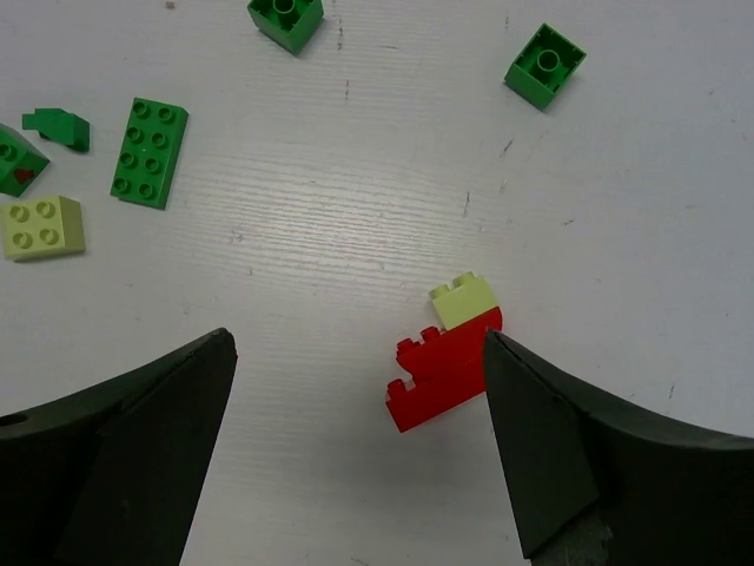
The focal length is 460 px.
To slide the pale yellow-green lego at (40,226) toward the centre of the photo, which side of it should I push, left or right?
left
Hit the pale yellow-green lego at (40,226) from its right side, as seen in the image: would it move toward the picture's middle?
no
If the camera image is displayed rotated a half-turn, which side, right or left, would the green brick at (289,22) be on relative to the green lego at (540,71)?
right
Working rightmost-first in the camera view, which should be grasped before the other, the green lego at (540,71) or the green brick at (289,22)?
the green lego
